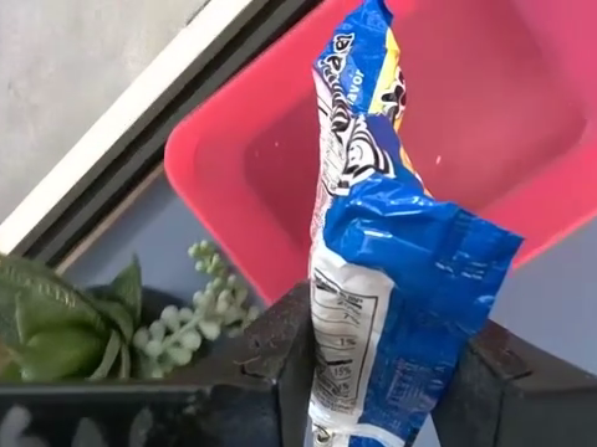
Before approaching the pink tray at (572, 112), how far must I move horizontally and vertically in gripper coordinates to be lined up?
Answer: 4.5 inches to the right, 1.6 inches up.
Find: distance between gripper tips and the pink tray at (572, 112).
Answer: 6.5 inches.
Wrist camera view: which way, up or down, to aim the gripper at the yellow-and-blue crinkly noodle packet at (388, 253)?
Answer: Up.
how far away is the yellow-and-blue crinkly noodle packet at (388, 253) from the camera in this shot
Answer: 2.5 inches.
